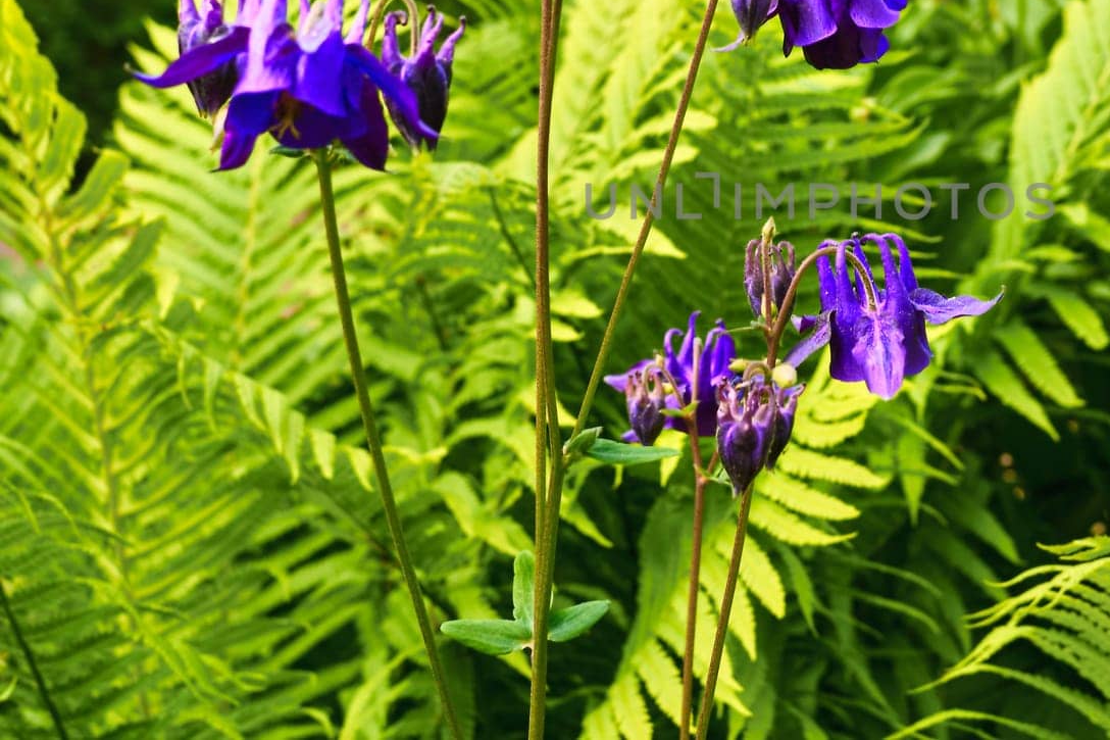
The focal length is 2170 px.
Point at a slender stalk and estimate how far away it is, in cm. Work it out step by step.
Location: (375, 437)
Opposite edges: (312, 157), (454, 735)
Size in the image = sqrt((454 - 312)^2 + (735 - 157)^2) = 595 px
Actual size: about 18.7 cm
Depth = focal length * actual size / size in the image = 2170 * 18.7 / 595 = 68.2 cm
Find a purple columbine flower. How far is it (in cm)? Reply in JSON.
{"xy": [310, 76], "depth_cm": 63.7}
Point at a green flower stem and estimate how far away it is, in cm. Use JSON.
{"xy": [650, 204], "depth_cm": 74.1}
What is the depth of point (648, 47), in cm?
120.4
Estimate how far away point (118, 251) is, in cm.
106.8
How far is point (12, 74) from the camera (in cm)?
103.4
